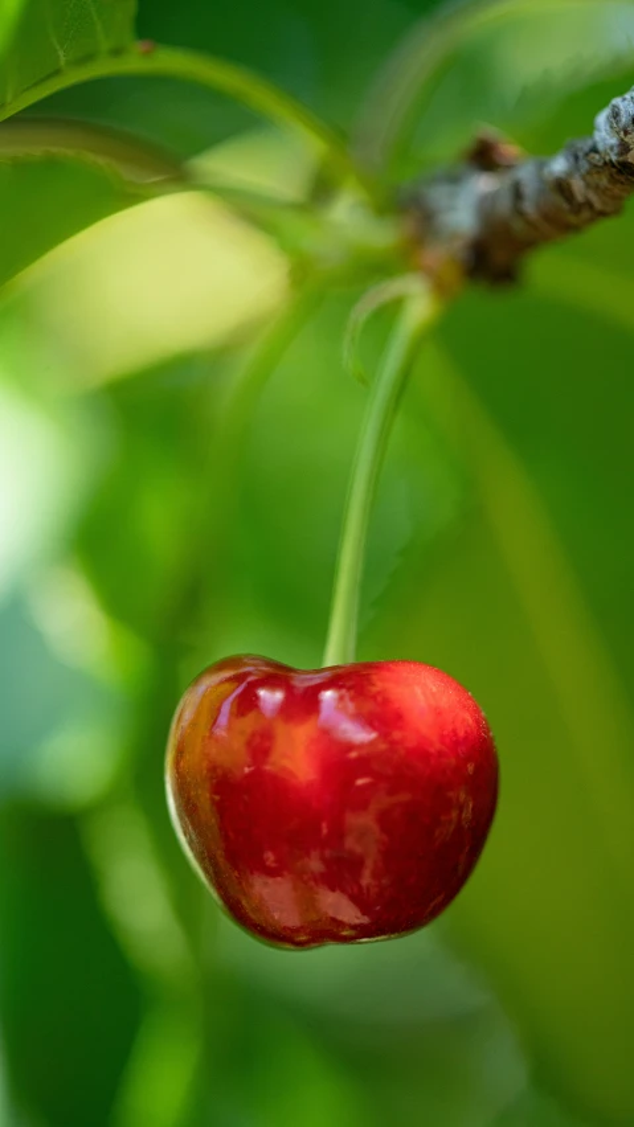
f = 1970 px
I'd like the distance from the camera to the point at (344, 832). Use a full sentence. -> The point at (344, 832) is at a depth of 138 mm.
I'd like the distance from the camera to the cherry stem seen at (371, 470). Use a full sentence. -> The cherry stem seen at (371, 470) is at a depth of 154 mm.
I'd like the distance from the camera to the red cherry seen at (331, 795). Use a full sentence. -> The red cherry seen at (331, 795) is at a depth of 138 mm.
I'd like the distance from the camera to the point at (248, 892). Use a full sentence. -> The point at (248, 892) is at a depth of 142 mm.
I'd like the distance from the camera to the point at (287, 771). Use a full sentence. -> The point at (287, 771) is at a depth of 138 mm.
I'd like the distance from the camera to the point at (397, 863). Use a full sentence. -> The point at (397, 863) is at a depth of 139 mm.
